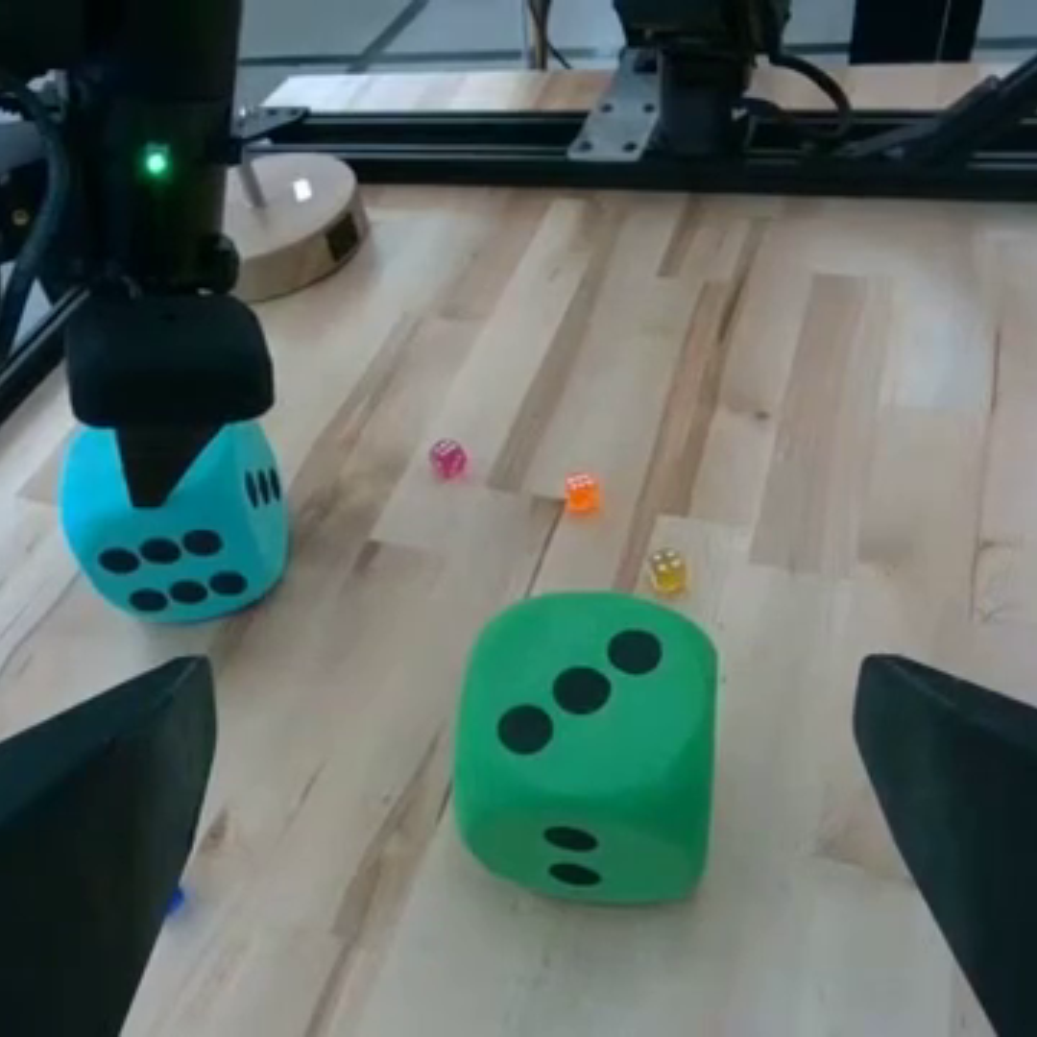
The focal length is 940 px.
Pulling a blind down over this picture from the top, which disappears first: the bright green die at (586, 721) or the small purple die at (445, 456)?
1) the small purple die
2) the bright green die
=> 1)
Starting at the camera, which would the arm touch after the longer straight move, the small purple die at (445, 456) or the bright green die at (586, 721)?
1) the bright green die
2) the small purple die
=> 2)
